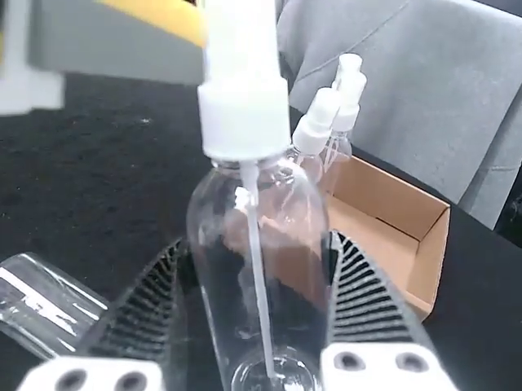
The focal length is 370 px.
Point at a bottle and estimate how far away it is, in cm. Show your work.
Pixel: (312, 132)
Edges: (296, 129), (329, 137)
Size in pixels = √((329 − 296)² + (137 − 129)²) = 34 px
Physical size ≈ 2.3 cm
Depth = focal length × physical size / size in pixels = 370 × 2.3 / 34 = 25.0 cm
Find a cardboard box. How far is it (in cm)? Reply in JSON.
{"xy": [397, 223], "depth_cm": 37.4}
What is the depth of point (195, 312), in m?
0.25
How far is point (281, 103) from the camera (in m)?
0.10
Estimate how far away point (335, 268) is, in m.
0.11
